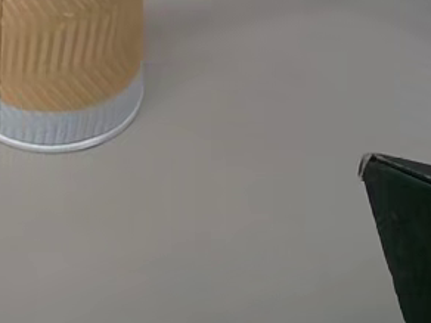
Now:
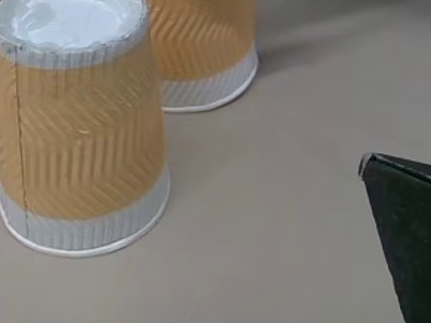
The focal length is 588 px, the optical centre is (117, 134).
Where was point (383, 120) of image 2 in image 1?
[353, 49]
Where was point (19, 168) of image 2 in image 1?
out of view
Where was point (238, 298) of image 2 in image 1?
[207, 197]
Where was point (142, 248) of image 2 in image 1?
[114, 147]
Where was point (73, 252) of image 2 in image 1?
[44, 147]
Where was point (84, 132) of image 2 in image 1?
[68, 14]
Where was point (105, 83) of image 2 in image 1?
out of view
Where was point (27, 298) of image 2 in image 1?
out of view
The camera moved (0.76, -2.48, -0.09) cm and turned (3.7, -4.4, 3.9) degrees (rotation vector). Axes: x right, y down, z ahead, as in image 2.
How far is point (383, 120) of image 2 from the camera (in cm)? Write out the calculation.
Same point in image 1: (353, 49)
Lens distortion: small
With the camera's turn undone = (353, 49) rotated by (-3.7, 4.4, -3.9) degrees = (400, 67)
Disparity in y = 67 − 120 = -53 px
Pixels from centre = 67 − 134 = -67 px
Depth = (focal length × move down − pixels from centre × move ahead) ÷ disparity = (588 × (-2.48) − (-67) × (-0.09)) ÷ (-53) = (-1458.24 − 6.03) ÷ (-53) = -1464.27 ÷ (-53) = 27.6 cm
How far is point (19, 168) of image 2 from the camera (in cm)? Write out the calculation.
Same point in image 1: out of view, so can't triangulate
Depth by eye ≈ 20.9 cm
